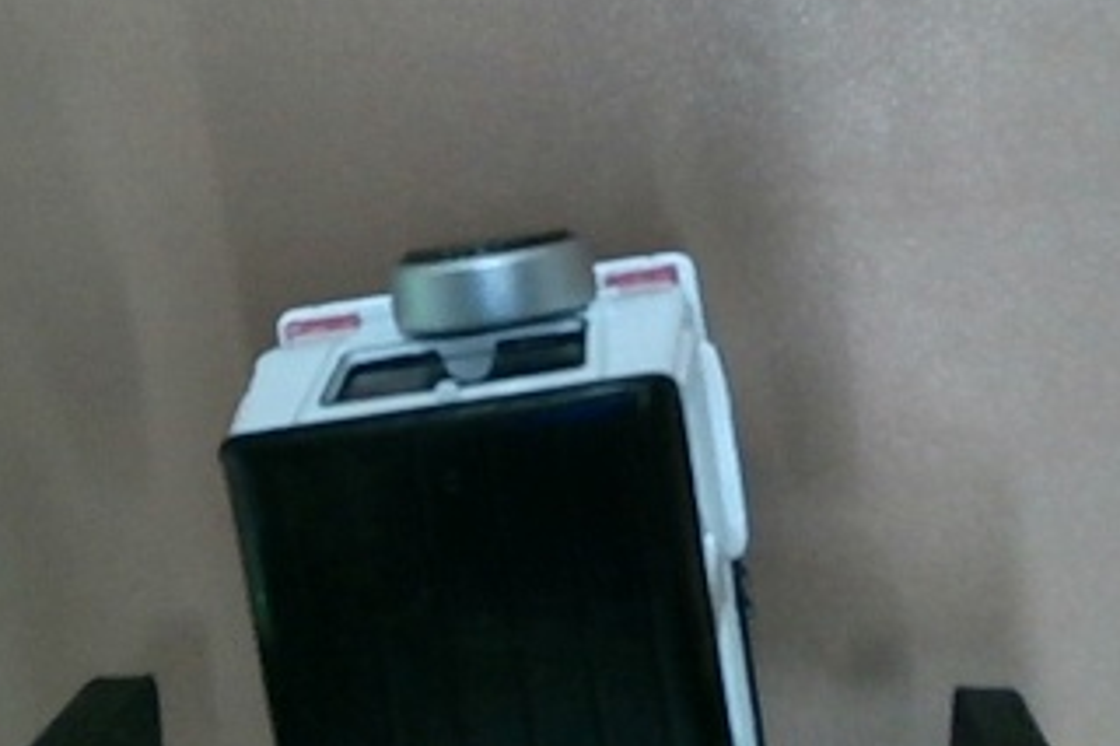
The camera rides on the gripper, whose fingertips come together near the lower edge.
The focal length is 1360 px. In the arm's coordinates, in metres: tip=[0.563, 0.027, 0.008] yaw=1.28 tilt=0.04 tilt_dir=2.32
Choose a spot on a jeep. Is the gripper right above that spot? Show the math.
Jeep: at (495, 681)
Spot straight below the gripper: (570, 722)
Error right in the image ≈ -0.004 m
Error up in the image ≈ 0.022 m
Image right, in the arm's axes = (cos(yaw), sin(yaw)) = (cos(1.28), sin(1.28)) = (0.287, 0.958)
Image up, in the arm's axes = (-sin(yaw), cos(yaw)) = (-0.958, 0.287)
Move = error right × image right + error up × image up = -0.004 × (0.287, 0.958) + 0.022 × (-0.958, 0.287) = (-0.022, 0.002) m
New position = tip + move = (0.563, 0.027) + (-0.022, 0.002) = (0.541, 0.029) m
Distance to move = √((-0.022)² + 0.002²) = 0.022 m
Lined up (within 0.02 m)? 0.022 ≥ 0.02, so no
